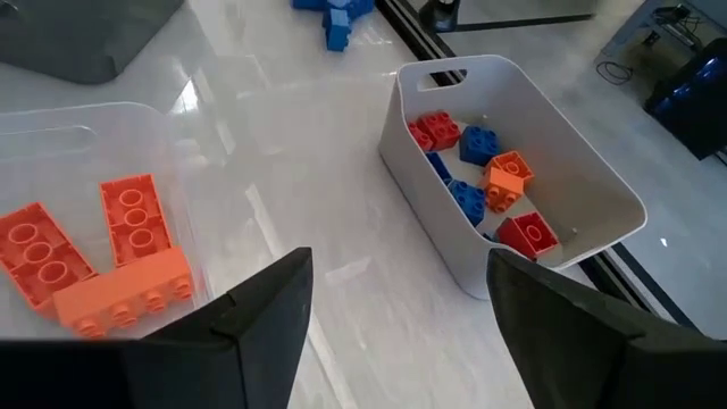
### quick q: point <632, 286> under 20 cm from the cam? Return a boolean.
false

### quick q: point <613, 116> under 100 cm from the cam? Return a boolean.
false

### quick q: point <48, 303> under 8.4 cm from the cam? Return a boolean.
false

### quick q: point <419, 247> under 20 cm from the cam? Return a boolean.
false

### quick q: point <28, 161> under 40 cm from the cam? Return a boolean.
true

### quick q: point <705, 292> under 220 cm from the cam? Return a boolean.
true

